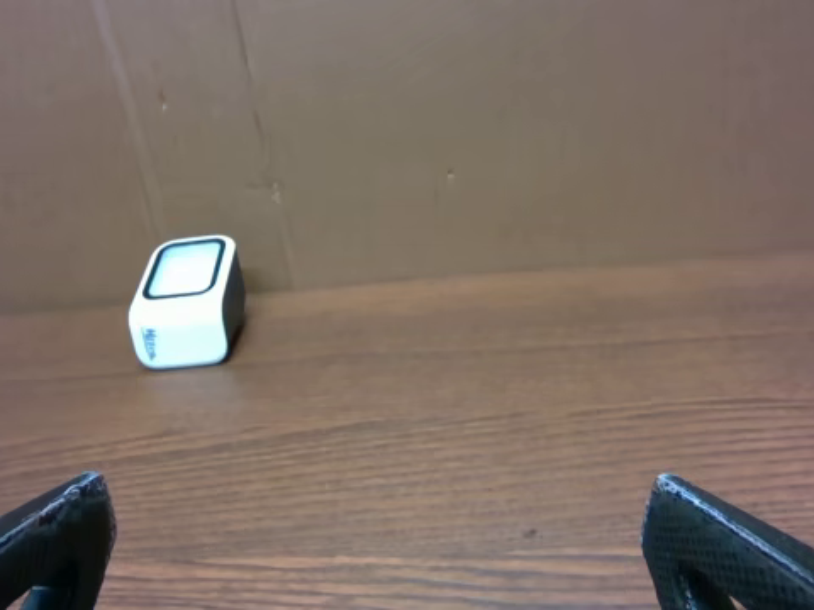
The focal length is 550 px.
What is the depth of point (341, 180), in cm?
59.9
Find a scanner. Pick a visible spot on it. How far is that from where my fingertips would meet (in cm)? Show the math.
Where the fingertips would meet: pixel (373, 504), depth ≈ 9.5 cm
Scanner: pixel (190, 304), depth ≈ 49.9 cm
Forward = object depth - fingertip depth = 49.9 - 9.5 = 40.4 cm
Right of the fingertips ≈ -16.7 cm
Down from the fingertips ≈ -3.4 cm
Distance = sqrt(forward^2 + right^2 + down^2) = sqrt(40.4^2 + (-16.7)^2 + (-3.4)^2) = 43.8 cm
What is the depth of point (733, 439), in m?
0.34
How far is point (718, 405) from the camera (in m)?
0.38
